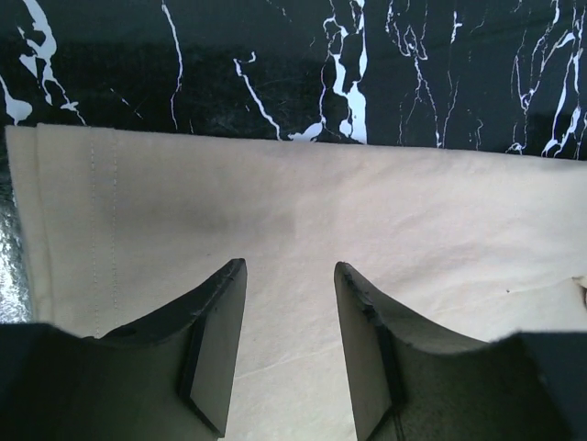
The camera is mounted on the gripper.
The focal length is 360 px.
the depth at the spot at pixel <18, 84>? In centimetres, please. 11.5 cm
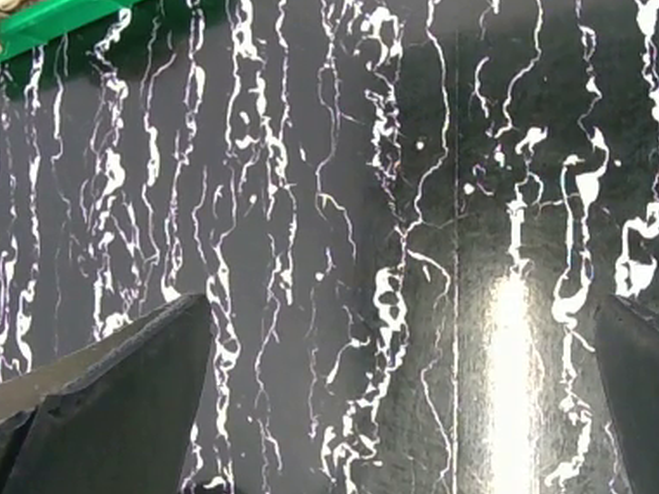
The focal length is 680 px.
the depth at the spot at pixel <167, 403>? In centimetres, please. 13.0 cm
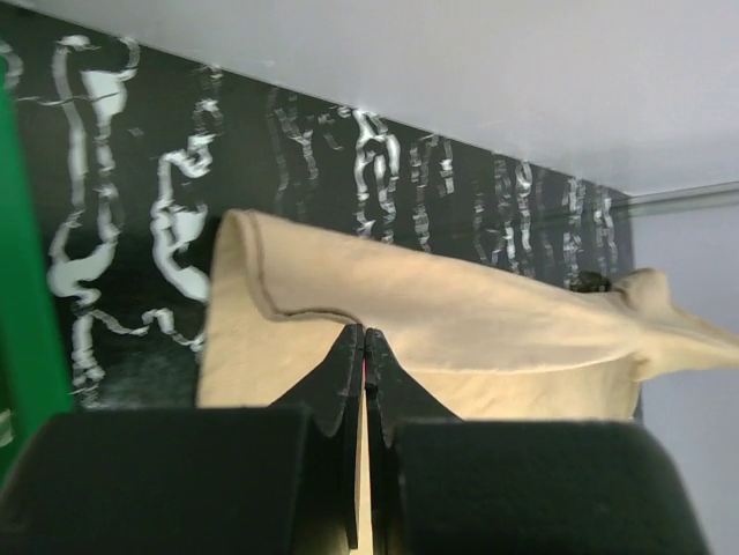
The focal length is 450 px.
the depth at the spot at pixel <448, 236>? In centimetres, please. 34.7 cm
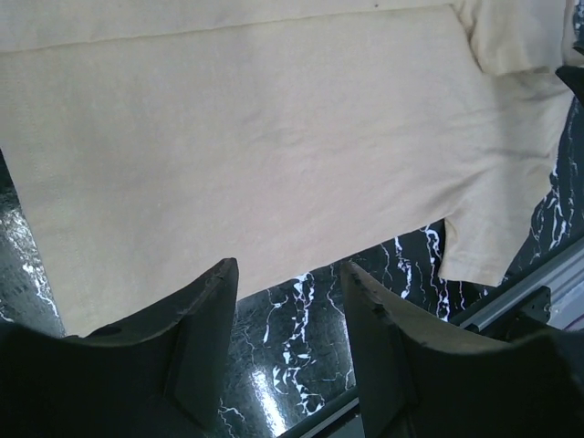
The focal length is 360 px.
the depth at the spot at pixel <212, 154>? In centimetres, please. 28.5 cm
